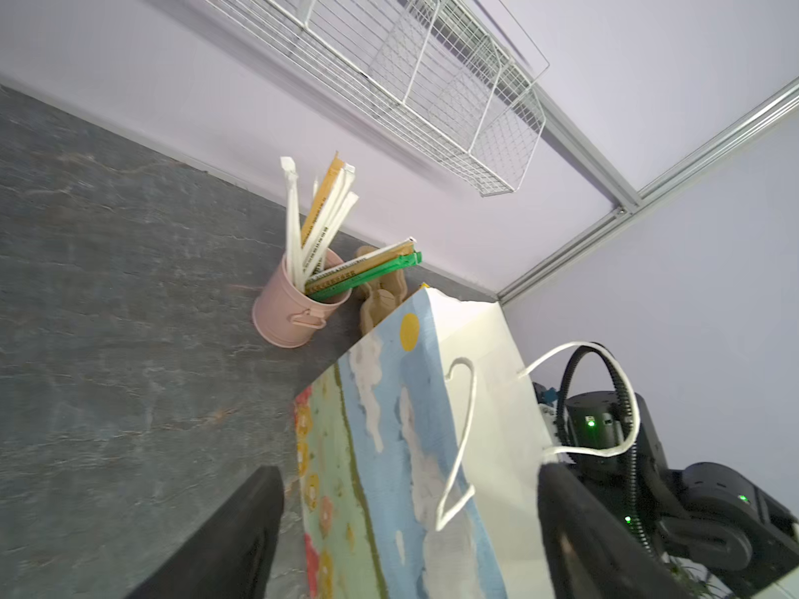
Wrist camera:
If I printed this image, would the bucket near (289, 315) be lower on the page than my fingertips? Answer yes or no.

No.

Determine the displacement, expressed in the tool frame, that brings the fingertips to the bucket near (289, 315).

Left 139 millimeters, down 123 millimeters and forward 308 millimeters.

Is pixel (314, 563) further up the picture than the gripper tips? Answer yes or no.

No.

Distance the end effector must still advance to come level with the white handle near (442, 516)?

66 millimeters.

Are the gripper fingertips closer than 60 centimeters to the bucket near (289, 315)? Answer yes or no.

Yes.

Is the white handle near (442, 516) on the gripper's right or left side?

Right.

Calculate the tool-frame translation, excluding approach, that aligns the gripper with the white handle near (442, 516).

Right 26 millimeters and down 119 millimeters.

